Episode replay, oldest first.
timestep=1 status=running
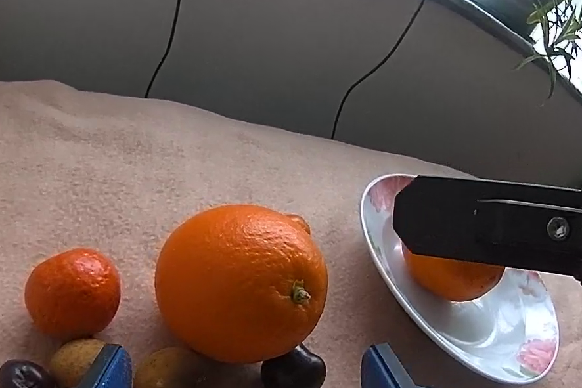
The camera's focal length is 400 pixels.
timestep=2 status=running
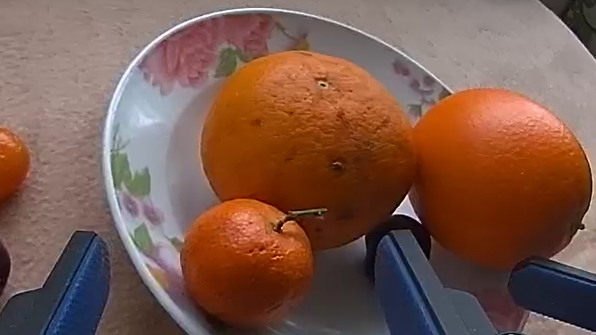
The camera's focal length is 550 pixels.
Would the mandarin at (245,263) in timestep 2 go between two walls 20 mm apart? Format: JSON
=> {"result": false}
